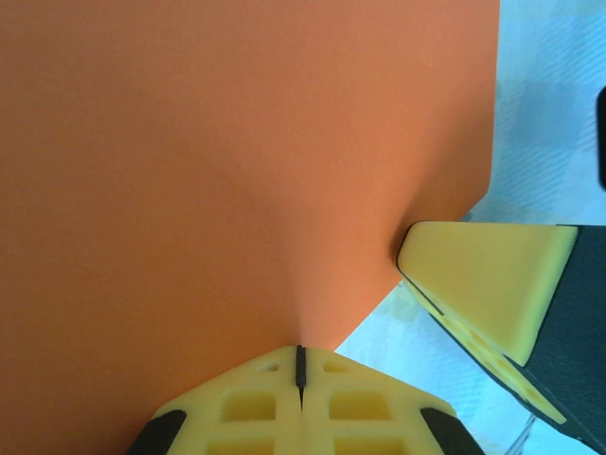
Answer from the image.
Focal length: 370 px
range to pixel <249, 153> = 0.067 metres.
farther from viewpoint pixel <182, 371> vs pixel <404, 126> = Pixel <404, 126>.
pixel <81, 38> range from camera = 0.045 metres.
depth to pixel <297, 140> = 0.074 metres.
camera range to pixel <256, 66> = 0.062 metres.
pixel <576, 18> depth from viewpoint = 0.154 metres.
